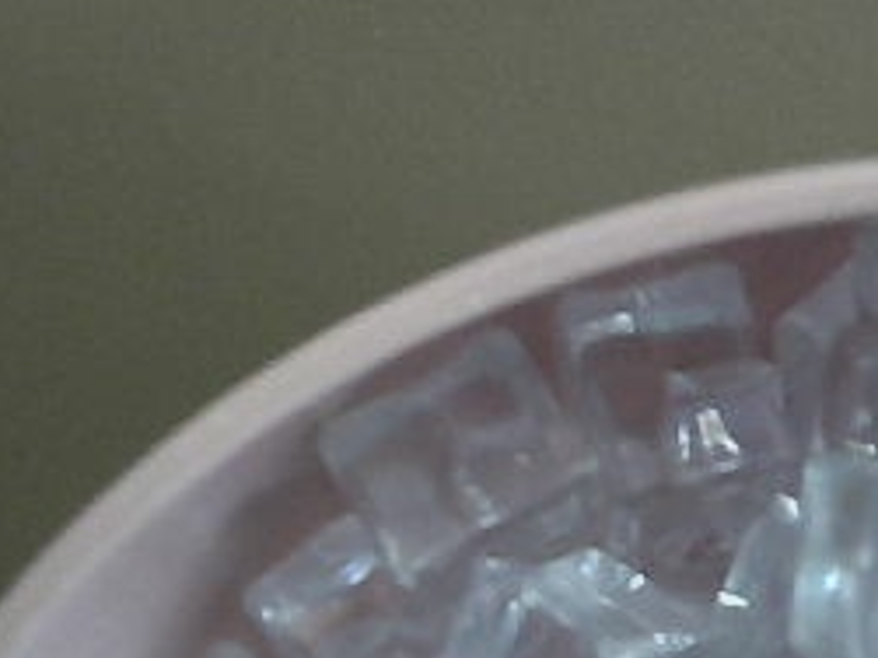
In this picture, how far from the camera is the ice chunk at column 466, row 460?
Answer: 17.2 cm
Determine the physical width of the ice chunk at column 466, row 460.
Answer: 2.4 cm
